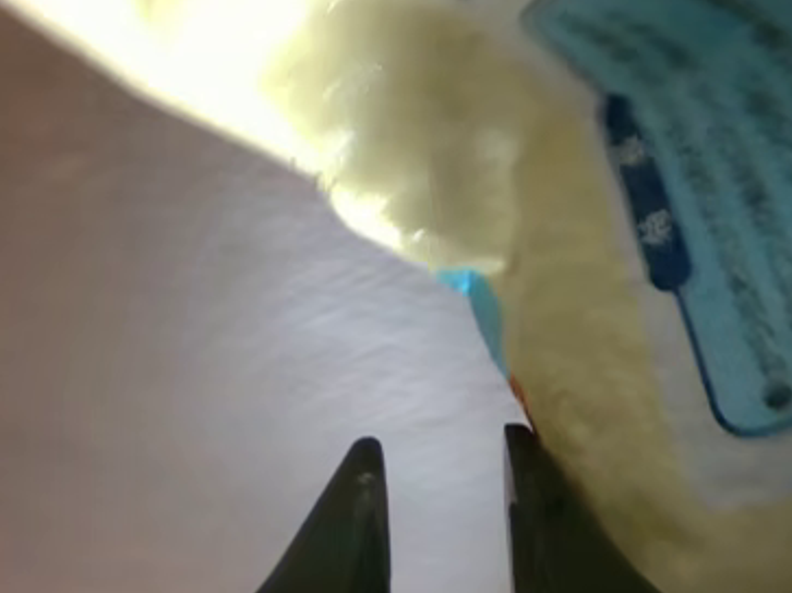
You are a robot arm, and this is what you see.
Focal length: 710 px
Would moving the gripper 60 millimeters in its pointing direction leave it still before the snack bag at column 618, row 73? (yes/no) no
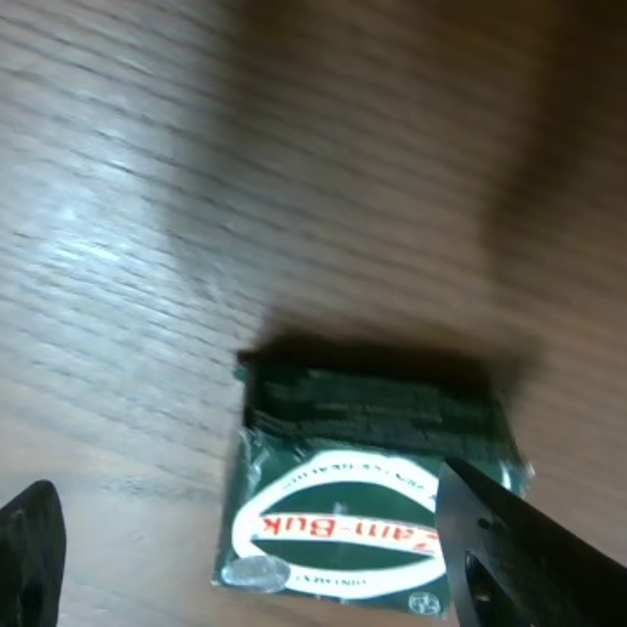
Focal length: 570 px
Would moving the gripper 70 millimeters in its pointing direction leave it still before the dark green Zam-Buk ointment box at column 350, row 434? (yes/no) no
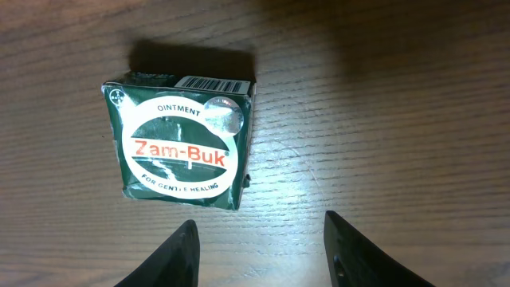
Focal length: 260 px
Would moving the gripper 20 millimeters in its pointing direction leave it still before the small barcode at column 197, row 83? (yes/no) yes
